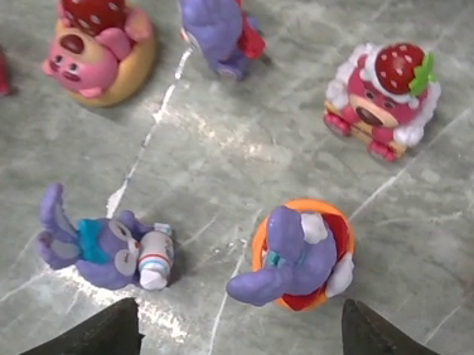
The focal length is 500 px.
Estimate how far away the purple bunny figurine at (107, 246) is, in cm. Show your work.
Real span ≈ 6.7 cm
Endpoints: (40, 220), (170, 270)
Span in the image = √((170 - 40)² + (270 - 220)²) = 139 px
Depth = focal length × real span / span in the image = 500 × 6.7 / 139 = 24.1 cm
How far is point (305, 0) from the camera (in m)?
0.277
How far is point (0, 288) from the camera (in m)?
0.293
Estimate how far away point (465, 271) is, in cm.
26.9
